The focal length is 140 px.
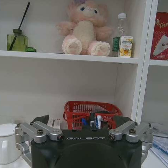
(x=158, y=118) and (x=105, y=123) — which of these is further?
(x=158, y=118)

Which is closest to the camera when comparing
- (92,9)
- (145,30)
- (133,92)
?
(145,30)

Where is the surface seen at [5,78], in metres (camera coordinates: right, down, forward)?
(-0.407, -0.028, 0.684)

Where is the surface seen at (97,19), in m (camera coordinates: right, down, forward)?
(0.055, -0.268, 0.582)

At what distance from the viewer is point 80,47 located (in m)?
0.489

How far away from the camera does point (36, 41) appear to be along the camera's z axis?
2.186ft

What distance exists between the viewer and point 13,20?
2.115 feet

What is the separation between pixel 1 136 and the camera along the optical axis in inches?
14.51

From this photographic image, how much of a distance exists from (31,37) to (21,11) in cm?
12.7

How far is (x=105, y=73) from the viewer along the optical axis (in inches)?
27.75

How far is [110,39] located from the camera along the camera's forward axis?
59.9cm

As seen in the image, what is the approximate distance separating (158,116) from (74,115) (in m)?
0.476

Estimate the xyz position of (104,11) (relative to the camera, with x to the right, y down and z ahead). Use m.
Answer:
(0.087, -0.319, 0.613)

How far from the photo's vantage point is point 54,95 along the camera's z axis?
706mm

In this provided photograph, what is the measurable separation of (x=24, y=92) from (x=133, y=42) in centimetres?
56.0

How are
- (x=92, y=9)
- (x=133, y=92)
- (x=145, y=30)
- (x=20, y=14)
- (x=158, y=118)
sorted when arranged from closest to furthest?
(x=145, y=30) → (x=133, y=92) → (x=92, y=9) → (x=20, y=14) → (x=158, y=118)

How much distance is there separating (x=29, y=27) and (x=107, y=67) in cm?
42.9

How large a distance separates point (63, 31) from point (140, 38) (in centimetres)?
29.2

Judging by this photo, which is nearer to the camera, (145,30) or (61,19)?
(145,30)

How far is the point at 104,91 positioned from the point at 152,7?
0.405m

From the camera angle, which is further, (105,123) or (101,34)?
(101,34)

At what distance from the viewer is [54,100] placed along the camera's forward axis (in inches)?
27.98

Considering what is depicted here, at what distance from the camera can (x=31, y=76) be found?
688 millimetres
